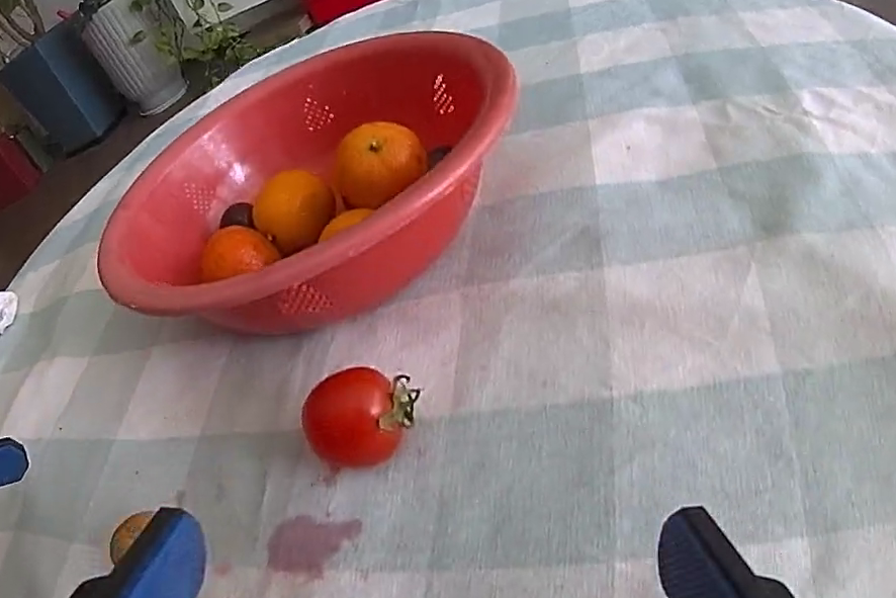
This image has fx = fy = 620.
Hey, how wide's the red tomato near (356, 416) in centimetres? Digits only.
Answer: 3.3
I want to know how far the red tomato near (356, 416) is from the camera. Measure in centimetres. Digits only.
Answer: 18.5
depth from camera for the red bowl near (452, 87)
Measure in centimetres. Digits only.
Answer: 27.3
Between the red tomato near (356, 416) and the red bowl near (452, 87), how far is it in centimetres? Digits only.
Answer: 17.1
